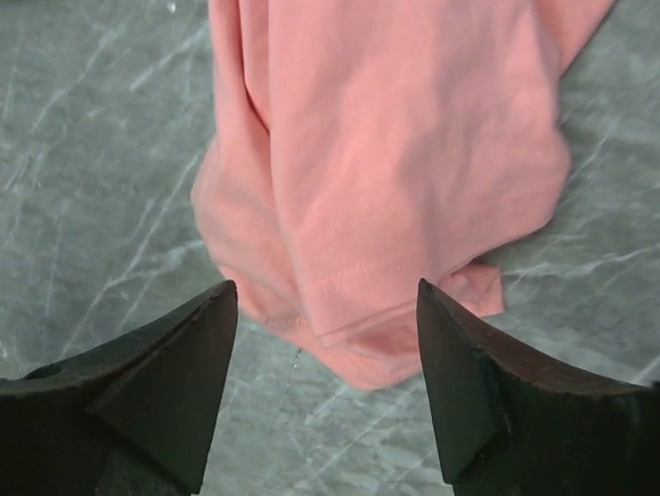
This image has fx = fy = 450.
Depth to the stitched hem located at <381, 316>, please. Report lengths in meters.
I'd estimate 0.213 m.

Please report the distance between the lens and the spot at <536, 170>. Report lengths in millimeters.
229 mm, roughly.

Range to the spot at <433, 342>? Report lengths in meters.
Around 0.119 m.

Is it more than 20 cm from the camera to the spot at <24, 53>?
Yes.

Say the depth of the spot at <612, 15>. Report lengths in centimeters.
23.2 cm or so.

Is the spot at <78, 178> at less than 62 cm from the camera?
Yes.

